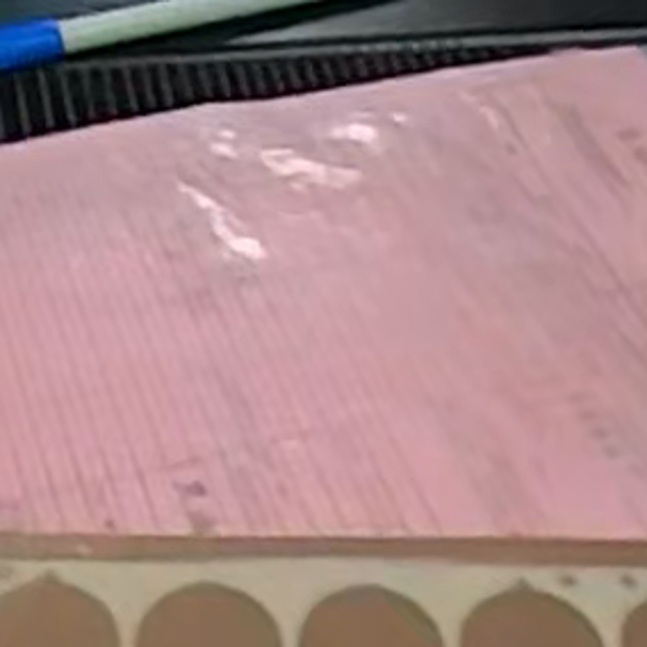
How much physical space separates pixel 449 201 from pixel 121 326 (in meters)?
0.091

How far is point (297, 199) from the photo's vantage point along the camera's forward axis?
0.367 metres

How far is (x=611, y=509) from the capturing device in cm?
31.0

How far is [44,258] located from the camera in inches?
13.56

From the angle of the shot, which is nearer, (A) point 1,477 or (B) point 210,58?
(A) point 1,477

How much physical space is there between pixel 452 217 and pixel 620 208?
1.68 inches

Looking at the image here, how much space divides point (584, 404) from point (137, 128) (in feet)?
0.439

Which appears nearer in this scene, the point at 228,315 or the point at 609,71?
the point at 228,315

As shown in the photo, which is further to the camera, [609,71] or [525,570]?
[609,71]

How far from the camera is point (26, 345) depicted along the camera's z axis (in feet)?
1.061

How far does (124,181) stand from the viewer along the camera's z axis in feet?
1.197

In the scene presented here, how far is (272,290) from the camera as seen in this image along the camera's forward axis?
34.6 centimetres

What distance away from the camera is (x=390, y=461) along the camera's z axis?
311mm

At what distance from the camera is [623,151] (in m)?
0.390

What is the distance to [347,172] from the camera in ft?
1.227

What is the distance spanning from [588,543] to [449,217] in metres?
0.097

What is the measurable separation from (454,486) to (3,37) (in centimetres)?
18.3

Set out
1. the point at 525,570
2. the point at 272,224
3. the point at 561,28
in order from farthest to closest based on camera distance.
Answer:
1. the point at 561,28
2. the point at 272,224
3. the point at 525,570

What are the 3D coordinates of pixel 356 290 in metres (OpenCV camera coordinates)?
(0.008, -0.008, 0.348)

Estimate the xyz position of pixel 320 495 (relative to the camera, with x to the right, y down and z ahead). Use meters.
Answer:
(-0.001, 0.035, 0.305)

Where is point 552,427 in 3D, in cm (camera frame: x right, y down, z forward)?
(4.9, 2.2, 32.5)

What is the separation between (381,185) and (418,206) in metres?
0.012

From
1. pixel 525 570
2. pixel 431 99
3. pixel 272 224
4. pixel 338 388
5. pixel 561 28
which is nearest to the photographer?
pixel 525 570
